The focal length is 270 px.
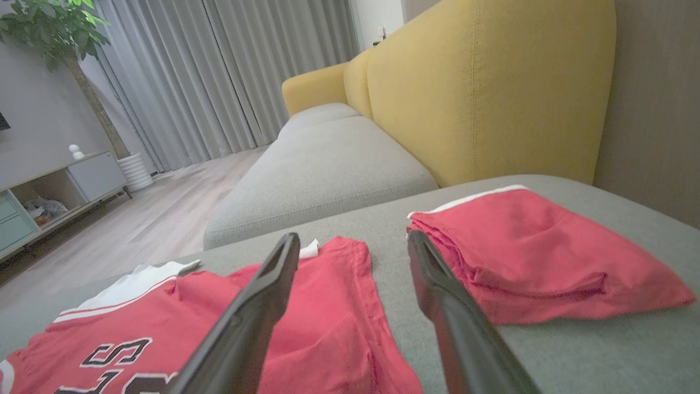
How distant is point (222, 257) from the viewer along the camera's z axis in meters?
0.38

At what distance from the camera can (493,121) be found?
494 mm

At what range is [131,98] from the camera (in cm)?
315.1

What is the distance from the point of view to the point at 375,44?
2320mm

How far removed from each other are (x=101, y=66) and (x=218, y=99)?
52.23 inches

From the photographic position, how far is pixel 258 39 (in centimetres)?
304.7

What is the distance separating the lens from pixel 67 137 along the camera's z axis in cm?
238.7

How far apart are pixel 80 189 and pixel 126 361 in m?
2.74

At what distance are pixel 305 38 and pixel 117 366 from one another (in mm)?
3660

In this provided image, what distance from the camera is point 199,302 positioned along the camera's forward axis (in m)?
0.25

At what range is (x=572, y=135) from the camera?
510mm

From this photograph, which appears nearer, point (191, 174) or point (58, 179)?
point (58, 179)

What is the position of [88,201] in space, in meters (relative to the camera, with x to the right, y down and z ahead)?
(-2.135, -0.138, 2.123)

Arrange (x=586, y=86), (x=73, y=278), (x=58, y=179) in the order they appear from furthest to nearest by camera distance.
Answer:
1. (x=58, y=179)
2. (x=73, y=278)
3. (x=586, y=86)

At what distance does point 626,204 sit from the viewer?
0.30m

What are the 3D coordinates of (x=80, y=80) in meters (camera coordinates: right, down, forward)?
(-2.559, -1.315, 2.415)

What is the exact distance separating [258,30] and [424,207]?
357.1cm

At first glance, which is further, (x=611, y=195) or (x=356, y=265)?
(x=611, y=195)

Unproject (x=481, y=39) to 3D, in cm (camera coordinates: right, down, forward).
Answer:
(22.2, -30.2, 44.5)

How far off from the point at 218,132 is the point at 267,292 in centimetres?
391.1

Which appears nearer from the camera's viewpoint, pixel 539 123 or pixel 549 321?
pixel 549 321

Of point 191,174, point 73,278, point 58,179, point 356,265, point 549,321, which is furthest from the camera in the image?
point 191,174

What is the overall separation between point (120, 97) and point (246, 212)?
151.94 inches
